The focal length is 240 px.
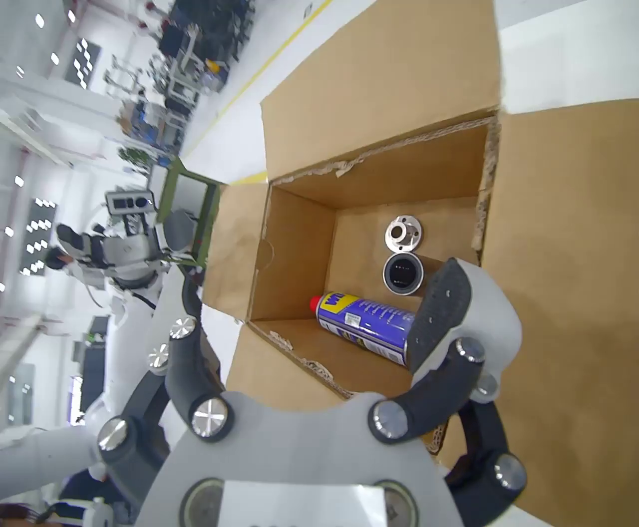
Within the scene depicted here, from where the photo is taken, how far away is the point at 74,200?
4867mm

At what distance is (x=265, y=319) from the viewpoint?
0.39 metres

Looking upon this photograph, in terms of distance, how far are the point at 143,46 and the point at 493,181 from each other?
23.365ft

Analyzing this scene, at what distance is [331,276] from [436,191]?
9.43 inches

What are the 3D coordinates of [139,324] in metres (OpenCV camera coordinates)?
(-0.278, 0.112, 0.386)

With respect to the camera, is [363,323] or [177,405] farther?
[363,323]

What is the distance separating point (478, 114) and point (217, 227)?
0.42 meters

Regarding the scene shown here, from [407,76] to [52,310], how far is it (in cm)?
637.9

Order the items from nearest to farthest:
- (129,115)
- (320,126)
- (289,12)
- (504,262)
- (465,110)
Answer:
(504,262), (465,110), (320,126), (289,12), (129,115)

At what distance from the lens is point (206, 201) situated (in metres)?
1.81

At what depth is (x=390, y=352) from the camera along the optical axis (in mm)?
277

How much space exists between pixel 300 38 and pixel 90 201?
557.1 centimetres

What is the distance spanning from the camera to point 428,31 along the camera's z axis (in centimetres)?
16.4

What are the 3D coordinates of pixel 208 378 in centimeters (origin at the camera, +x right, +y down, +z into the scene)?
(-3.0, 3.7, 7.2)

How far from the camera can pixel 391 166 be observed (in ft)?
0.81

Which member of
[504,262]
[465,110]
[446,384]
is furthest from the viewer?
[465,110]

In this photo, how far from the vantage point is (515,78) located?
26.0 centimetres

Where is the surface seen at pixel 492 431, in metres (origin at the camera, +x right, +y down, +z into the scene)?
(0.056, 0.053, 0.066)

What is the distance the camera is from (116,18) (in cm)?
425.9

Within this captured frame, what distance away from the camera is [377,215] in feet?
1.27

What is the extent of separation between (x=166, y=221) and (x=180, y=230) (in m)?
0.03

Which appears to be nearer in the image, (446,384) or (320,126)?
(446,384)
